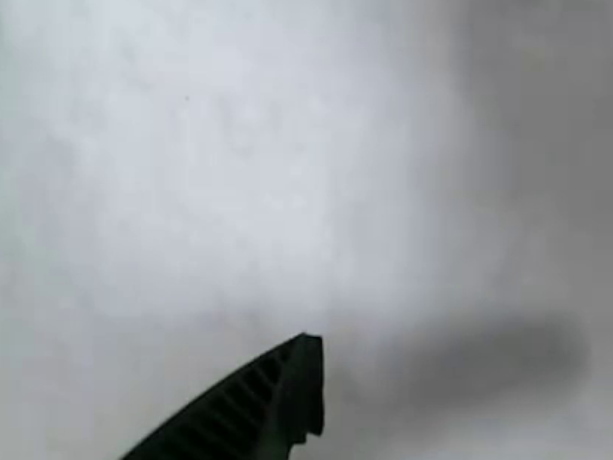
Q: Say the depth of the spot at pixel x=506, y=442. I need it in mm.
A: 127 millimetres
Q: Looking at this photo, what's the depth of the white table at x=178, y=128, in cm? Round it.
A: 15 centimetres
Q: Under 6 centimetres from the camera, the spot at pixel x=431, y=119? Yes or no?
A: No
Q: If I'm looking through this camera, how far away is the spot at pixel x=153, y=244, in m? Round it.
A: 0.14 metres
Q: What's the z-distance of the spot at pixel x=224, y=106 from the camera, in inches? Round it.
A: 6 inches
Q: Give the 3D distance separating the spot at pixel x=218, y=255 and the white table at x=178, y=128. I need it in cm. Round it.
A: 3 centimetres
